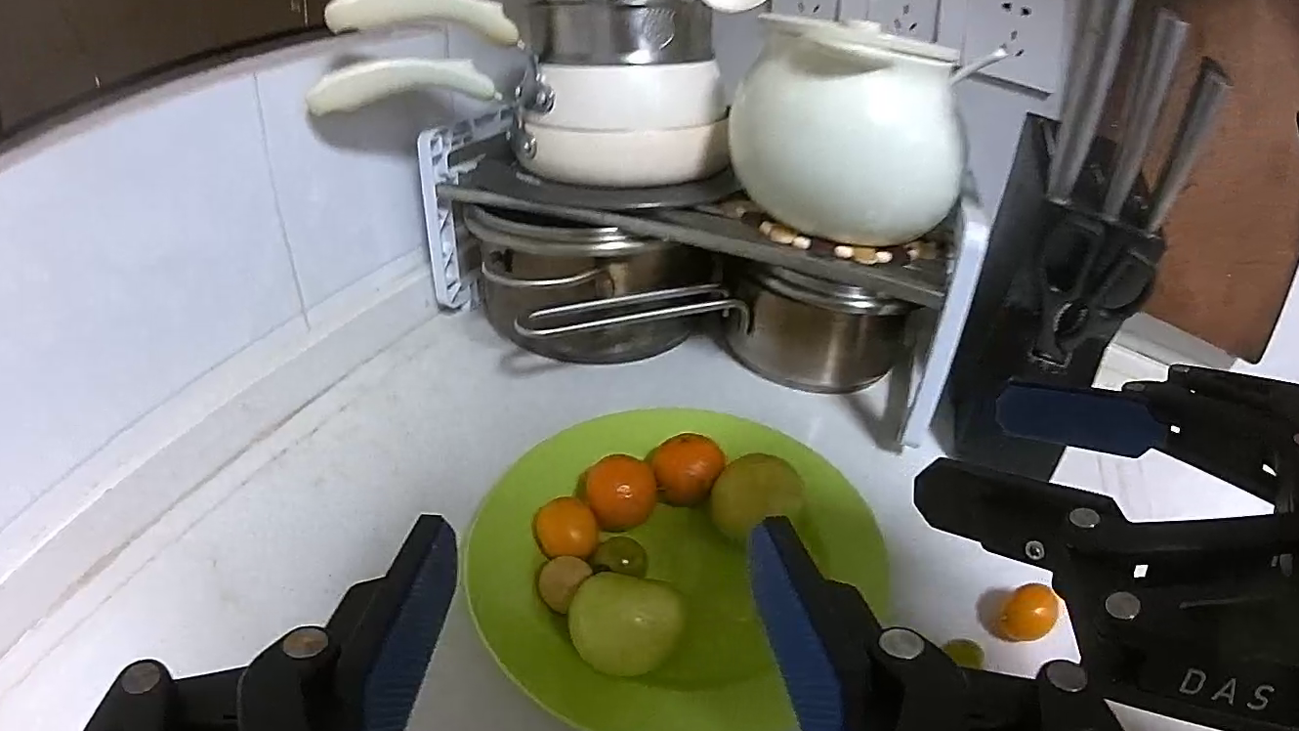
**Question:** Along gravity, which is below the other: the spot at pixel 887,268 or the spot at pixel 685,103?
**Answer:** The spot at pixel 887,268 is lower.

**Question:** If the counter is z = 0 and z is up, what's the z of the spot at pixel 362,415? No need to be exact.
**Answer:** It's 0.00m up.

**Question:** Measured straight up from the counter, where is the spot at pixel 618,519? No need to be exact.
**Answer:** Its height is 0.02m.

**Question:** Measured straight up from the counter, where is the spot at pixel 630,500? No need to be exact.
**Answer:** Its height is 0.03m.

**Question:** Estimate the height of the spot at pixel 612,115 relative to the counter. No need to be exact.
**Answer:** Its height is 0.19m.

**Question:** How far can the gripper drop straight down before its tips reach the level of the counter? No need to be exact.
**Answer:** I'd estimate 0.16m.

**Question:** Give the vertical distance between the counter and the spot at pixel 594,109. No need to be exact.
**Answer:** It's 0.19m up.

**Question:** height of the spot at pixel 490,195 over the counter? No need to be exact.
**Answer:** Its height is 0.13m.

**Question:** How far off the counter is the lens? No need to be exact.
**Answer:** The camera is at 0.27m.

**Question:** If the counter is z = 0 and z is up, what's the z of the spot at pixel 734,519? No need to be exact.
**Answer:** Its height is 0.03m.

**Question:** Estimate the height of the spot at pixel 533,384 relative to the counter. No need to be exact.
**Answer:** Its height is 0.00m.

